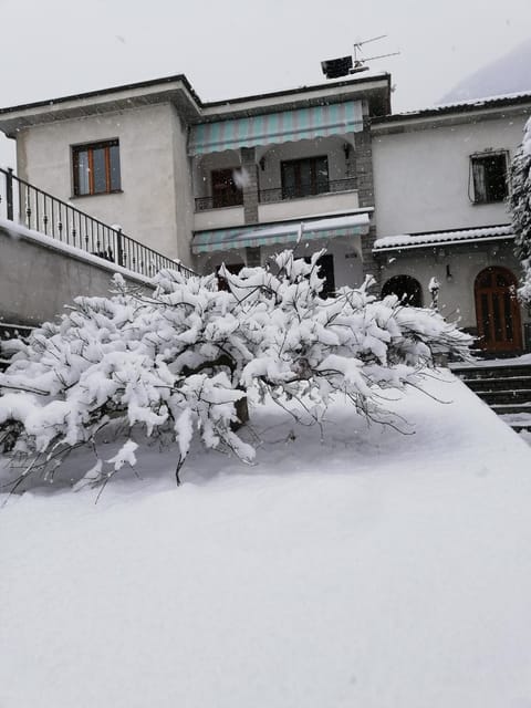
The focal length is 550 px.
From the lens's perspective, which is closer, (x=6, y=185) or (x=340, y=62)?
(x=6, y=185)

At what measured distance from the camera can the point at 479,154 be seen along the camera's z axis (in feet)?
45.3

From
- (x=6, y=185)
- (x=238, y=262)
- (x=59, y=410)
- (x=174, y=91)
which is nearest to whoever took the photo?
(x=59, y=410)

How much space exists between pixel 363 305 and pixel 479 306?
35.0 feet

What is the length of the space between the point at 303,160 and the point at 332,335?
12772 millimetres

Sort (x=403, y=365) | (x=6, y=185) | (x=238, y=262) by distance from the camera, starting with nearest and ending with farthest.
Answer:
(x=403, y=365) → (x=6, y=185) → (x=238, y=262)

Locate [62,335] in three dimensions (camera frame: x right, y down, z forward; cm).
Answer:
(-171, -15, 460)

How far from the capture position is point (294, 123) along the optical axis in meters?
13.8

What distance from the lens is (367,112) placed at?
13.7 m

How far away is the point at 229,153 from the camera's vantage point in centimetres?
1559

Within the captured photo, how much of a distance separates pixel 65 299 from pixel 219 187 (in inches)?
412

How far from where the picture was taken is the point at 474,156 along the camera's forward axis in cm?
1384

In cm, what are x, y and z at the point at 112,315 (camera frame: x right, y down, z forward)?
(-141, -35, 504)

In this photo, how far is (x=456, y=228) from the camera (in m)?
13.9

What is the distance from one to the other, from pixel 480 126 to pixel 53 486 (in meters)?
13.8

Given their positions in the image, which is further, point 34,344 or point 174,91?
point 174,91

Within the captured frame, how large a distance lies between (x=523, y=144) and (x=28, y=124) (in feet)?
39.7

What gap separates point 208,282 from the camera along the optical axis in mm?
4680

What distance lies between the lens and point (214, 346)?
4133mm

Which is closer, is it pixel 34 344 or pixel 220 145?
pixel 34 344

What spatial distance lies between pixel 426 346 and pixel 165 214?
10500 millimetres

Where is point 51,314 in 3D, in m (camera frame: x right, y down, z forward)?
(-2.36, -0.43, 6.02)

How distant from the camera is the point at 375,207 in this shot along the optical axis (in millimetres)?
14156
